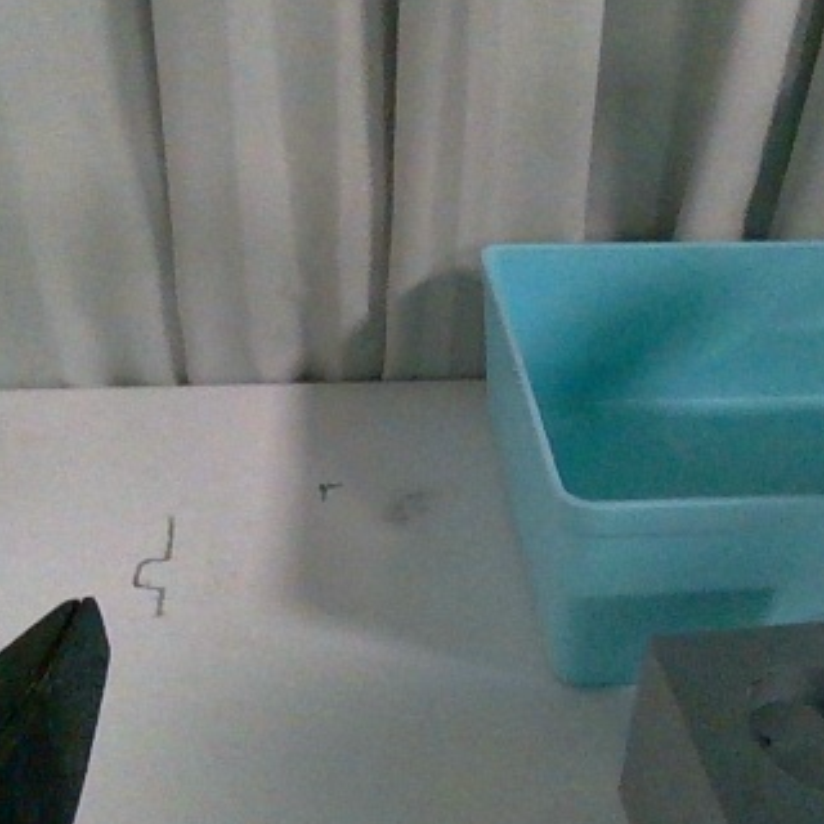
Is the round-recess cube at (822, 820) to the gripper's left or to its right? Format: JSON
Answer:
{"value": "right"}
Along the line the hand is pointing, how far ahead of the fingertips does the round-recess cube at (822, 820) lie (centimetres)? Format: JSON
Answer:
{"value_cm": 10.6}
